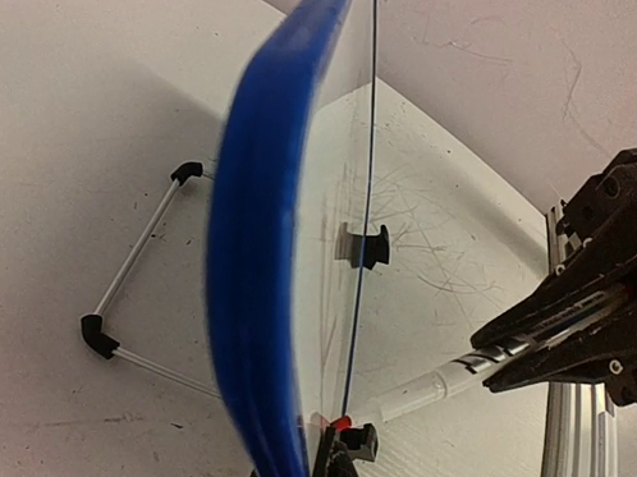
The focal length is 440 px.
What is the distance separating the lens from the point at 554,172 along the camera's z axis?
0.62 meters

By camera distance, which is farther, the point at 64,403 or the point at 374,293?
the point at 374,293

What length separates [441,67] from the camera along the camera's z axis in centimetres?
62.8

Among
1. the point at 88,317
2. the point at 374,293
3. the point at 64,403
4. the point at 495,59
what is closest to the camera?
the point at 64,403

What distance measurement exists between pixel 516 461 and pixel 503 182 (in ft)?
1.46

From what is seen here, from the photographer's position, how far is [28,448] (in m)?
0.15

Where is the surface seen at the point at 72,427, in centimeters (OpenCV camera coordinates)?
(-11.6, 9.0, 17.1)

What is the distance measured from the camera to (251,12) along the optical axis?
592 millimetres

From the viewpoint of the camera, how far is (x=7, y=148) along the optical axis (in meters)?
0.24

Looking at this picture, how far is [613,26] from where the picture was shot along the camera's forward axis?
0.48 metres

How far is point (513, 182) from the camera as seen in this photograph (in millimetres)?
665

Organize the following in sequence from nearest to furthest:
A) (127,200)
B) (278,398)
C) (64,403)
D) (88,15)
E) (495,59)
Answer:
(278,398), (64,403), (127,200), (88,15), (495,59)

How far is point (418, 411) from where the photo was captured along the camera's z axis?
27.8cm

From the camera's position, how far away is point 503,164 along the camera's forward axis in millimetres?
656

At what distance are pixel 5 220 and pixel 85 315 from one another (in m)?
0.08

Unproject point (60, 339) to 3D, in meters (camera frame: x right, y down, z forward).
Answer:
(-0.133, 0.053, 0.195)

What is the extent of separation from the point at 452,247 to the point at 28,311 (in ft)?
1.23

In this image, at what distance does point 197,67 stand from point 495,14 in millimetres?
440

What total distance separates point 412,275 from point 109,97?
0.30 m

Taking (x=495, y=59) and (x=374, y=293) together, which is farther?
(x=495, y=59)

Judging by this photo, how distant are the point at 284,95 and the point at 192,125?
13.59 inches

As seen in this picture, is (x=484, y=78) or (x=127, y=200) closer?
(x=127, y=200)

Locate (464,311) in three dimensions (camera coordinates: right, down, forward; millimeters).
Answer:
(132, 66, 374)
